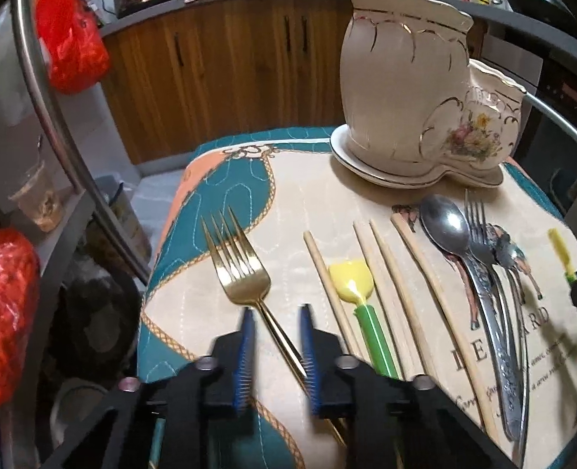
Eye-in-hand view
Out of the gold fork located at (242, 264) and the green handle located at (376, 341), closest to the camera is the green handle.
Out of the spot at pixel (469, 336) and the spot at pixel (152, 53), the one further from the camera is the spot at pixel (152, 53).
Out of the spot at pixel (215, 92) and the spot at pixel (200, 267), closest to the camera is the spot at pixel (200, 267).
The distance between the lens and the spot at pixel (299, 399) is 98 millimetres.
The photo places the spot at pixel (438, 82) at a depth of 109 millimetres.
